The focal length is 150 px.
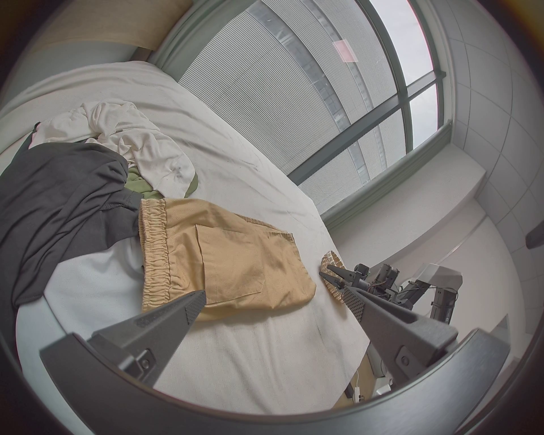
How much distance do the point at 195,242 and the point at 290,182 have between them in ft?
3.892

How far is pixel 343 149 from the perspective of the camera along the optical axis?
4.182 feet

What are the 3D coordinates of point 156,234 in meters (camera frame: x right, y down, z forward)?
(-0.139, 0.021, 0.148)

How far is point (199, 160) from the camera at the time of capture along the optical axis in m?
0.386

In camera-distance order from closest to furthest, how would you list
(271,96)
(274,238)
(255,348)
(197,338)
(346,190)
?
1. (197,338)
2. (255,348)
3. (274,238)
4. (271,96)
5. (346,190)

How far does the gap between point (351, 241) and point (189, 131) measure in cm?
217.1

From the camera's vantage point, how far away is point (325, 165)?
141.3 centimetres

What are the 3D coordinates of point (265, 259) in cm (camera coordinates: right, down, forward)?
(-1.6, 9.9, 34.0)

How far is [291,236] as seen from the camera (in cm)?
56.1

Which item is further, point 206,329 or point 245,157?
point 245,157

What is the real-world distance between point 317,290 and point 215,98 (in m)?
1.313

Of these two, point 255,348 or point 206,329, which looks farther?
point 255,348

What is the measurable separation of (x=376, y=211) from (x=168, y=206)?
2323 millimetres

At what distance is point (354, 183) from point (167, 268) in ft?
6.509

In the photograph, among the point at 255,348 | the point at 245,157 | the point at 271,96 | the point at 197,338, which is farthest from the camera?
the point at 271,96

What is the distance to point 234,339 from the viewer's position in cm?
19.1

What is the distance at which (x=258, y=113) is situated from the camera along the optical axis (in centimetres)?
100.7

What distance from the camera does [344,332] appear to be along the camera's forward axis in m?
0.459

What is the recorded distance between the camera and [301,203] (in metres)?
1.133

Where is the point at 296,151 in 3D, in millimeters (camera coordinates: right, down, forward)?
(240, -641, 1347)

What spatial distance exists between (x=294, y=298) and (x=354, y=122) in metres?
1.647

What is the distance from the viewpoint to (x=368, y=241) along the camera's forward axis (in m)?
1.796
